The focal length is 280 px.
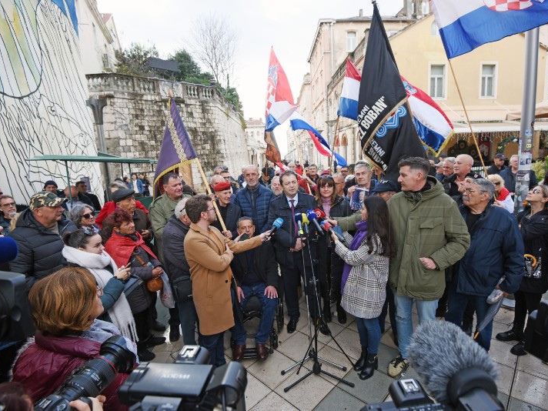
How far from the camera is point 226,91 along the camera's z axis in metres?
28.5

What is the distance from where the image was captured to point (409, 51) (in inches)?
640

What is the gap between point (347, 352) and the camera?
10.8 ft

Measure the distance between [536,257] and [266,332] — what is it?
3.14 meters

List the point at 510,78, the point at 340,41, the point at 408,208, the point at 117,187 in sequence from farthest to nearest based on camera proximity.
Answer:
1. the point at 340,41
2. the point at 510,78
3. the point at 117,187
4. the point at 408,208

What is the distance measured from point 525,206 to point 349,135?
19220mm

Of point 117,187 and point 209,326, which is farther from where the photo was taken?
point 117,187

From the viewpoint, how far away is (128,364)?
151cm

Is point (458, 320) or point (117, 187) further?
point (117, 187)

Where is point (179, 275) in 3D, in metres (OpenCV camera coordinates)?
(-1.01, 0.76, 3.12)

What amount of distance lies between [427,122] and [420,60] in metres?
15.1

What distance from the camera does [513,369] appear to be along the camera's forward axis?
9.25 feet

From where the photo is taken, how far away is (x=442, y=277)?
2672 mm

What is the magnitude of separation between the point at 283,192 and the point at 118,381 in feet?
8.99

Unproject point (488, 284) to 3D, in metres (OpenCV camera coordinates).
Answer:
(2.14, 0.79, 2.74)

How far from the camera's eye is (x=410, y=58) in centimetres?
1633

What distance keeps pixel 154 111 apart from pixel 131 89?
147 cm

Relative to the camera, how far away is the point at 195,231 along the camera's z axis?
112 inches

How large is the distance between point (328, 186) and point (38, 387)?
11.0 ft

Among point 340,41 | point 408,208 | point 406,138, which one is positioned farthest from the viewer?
point 340,41

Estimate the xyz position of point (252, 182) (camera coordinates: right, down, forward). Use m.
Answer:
(-0.32, -0.34, 4.25)

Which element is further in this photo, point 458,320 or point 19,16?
point 19,16

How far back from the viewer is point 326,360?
3.17 metres
